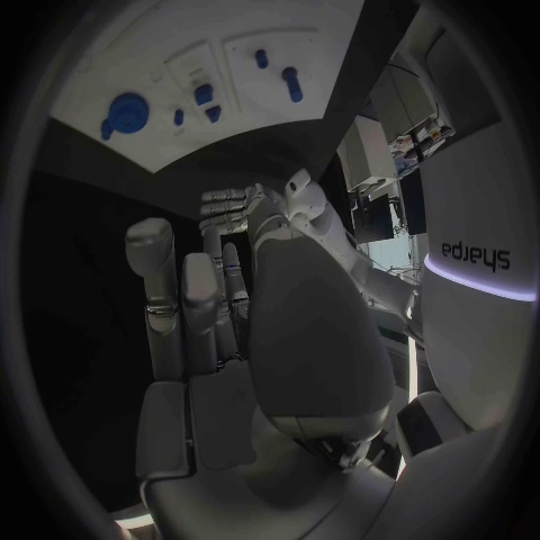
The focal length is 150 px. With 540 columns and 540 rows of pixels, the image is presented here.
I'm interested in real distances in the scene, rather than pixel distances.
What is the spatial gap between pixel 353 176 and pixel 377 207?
0.348 metres

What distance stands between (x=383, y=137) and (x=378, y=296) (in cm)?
144.9

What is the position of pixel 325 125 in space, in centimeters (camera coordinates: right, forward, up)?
(13.0, 26.0, 25.2)

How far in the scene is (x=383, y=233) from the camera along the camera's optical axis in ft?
3.928

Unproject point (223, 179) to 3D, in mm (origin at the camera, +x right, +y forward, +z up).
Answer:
(-125, 401, 209)

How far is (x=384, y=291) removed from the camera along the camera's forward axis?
0.393m

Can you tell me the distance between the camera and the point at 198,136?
22.2cm

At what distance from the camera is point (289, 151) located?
1.125 feet

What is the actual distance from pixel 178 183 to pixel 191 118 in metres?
0.199

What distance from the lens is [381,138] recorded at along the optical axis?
0.998m

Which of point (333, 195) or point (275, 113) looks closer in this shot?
point (275, 113)

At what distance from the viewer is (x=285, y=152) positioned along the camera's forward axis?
34.3cm

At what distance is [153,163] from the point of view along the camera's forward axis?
23.5 centimetres

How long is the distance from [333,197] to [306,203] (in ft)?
3.392

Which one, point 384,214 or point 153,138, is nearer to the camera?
point 153,138

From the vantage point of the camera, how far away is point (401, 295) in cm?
34.2

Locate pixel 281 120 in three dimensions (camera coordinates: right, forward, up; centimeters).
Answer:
(2.9, 23.7, 22.7)

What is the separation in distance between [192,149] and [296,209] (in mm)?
266

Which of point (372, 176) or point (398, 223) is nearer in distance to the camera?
point (372, 176)

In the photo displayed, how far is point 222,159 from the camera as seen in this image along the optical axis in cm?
31.1

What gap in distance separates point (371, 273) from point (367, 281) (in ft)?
0.089

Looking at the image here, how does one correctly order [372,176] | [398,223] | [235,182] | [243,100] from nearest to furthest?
[243,100], [235,182], [372,176], [398,223]

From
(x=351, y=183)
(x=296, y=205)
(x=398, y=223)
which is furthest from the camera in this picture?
(x=398, y=223)
